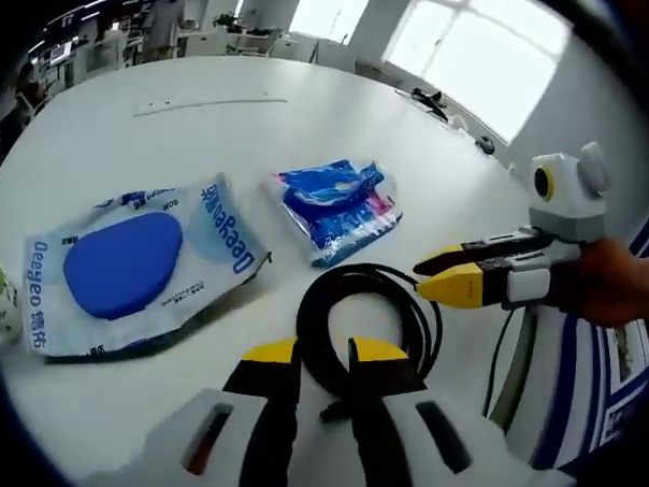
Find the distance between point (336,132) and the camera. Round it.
Roughly 35cm from the viewpoint.

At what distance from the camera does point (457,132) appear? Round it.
100cm or so.

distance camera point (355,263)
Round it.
Roughly 18cm.

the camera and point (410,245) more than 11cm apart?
yep

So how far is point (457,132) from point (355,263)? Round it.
Roughly 126cm.

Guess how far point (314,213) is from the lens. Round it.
Depth: 19cm.

